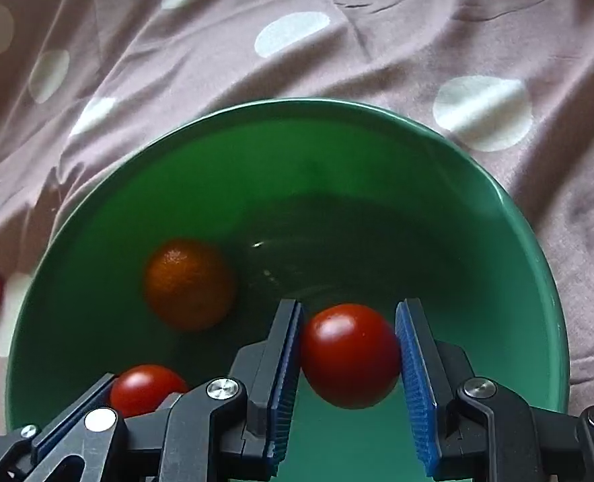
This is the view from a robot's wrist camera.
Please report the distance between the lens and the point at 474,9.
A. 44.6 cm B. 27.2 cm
B
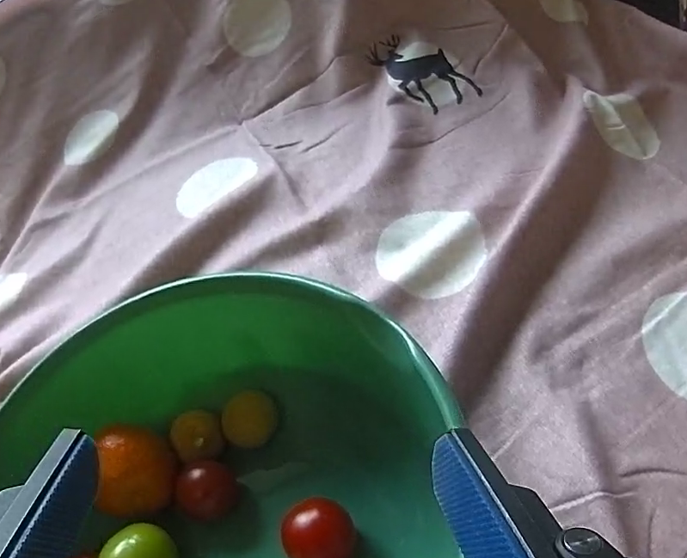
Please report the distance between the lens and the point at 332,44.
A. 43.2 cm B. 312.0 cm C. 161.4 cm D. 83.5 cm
A
